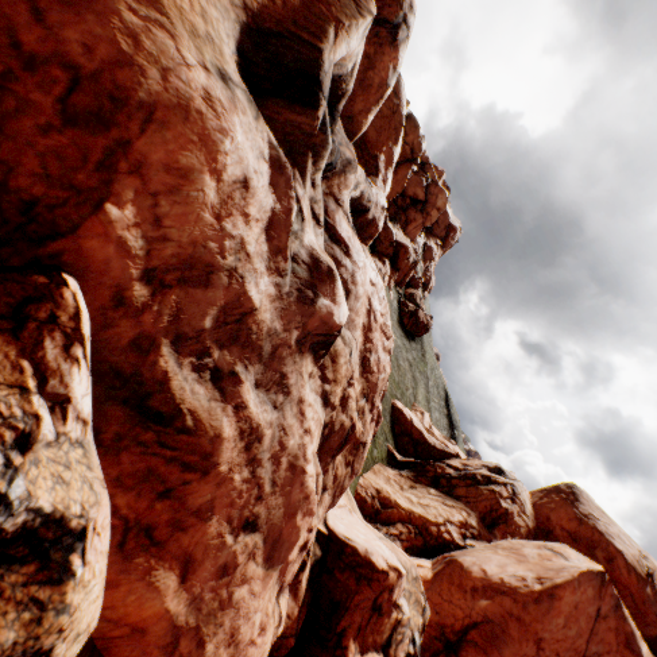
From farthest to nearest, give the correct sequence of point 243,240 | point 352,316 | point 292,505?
point 352,316, point 292,505, point 243,240

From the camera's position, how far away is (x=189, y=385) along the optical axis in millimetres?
3507

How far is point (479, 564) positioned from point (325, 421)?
78.0 ft

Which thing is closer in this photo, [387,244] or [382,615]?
[382,615]

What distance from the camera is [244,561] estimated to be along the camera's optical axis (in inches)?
179

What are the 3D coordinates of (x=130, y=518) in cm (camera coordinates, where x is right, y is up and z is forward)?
(-154, -150, 346)

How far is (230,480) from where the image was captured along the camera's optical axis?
402 centimetres

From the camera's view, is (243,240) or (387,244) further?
(387,244)

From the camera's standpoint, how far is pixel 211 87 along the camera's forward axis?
9.50 feet

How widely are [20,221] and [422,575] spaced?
28346mm

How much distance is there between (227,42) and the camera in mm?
3220

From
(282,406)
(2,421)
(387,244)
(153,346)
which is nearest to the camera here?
(2,421)

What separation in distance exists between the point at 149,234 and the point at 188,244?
11.2 inches

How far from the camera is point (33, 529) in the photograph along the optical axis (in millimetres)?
2262

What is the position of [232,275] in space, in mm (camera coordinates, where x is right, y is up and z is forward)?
(-754, 414, 3533)

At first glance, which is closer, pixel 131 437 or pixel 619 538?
pixel 131 437

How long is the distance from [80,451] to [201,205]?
5.68 ft

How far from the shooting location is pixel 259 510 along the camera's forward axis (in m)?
4.57

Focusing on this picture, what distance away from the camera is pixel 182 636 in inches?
159

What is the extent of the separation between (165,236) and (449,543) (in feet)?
112

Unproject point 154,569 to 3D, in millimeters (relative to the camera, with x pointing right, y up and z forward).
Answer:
(-1457, -2047, 3706)

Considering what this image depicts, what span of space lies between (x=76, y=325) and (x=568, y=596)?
1071 inches

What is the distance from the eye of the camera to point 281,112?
4044mm
